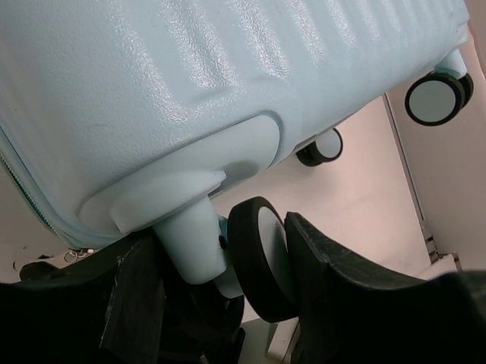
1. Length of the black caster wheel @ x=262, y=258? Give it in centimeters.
5.4 centimeters
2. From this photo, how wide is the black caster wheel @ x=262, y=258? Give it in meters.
0.025 meters
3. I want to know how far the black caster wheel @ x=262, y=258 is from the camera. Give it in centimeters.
12.1 centimeters
